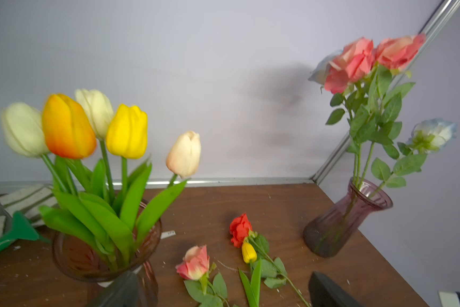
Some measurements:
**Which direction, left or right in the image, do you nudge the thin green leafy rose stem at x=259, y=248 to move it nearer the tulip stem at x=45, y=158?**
Left.

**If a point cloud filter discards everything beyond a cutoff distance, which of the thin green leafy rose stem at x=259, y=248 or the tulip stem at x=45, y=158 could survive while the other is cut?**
The tulip stem.

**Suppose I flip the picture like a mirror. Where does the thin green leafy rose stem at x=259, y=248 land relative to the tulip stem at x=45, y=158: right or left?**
Left.

